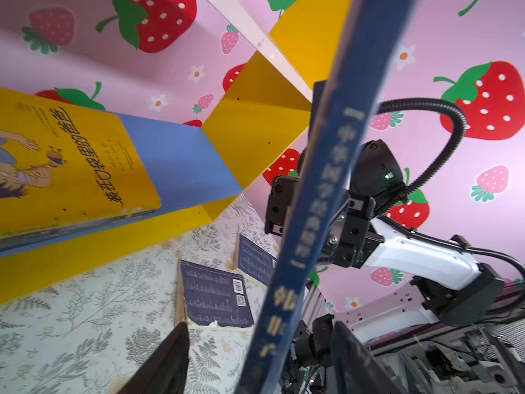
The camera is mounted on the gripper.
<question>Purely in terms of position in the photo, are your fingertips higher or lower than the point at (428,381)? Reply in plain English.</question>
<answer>The fingertips are higher in the photo.</answer>
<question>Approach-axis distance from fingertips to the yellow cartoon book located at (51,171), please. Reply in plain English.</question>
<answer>The axial distance from the jaws to the yellow cartoon book located at (51,171) is 15.4 cm.</answer>
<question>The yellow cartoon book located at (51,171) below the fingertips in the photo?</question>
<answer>No.</answer>
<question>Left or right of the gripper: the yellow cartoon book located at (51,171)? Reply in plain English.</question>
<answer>Horizontally, the yellow cartoon book located at (51,171) is offset from the gripper to the left.</answer>
